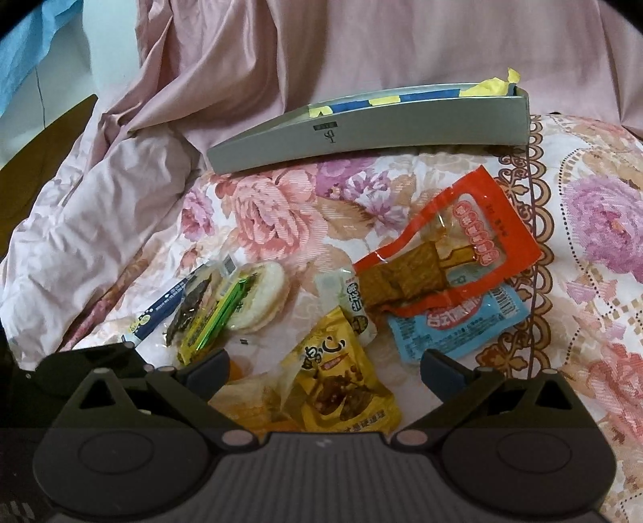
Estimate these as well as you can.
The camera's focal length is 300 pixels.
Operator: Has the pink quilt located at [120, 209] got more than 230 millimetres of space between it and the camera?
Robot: Yes.
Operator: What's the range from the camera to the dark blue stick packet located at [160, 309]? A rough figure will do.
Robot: The depth of the dark blue stick packet located at [160, 309] is 313 millimetres.
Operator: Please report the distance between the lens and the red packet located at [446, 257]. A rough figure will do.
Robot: The red packet located at [446, 257] appears at a camera distance of 182 millimetres.
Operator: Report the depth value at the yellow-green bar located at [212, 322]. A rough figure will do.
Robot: In camera coordinates, the yellow-green bar located at [212, 322] has a depth of 240 millimetres.
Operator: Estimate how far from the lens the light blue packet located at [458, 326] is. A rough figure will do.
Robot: The photo places the light blue packet located at [458, 326] at a depth of 173 millimetres.
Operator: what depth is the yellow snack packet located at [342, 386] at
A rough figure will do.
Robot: The z-distance from the camera to the yellow snack packet located at [342, 386] is 181 millimetres.
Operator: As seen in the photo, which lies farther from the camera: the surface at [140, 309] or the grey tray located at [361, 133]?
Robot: Seen from the camera, of the surface at [140, 309] and the grey tray located at [361, 133] the further one is the surface at [140, 309].
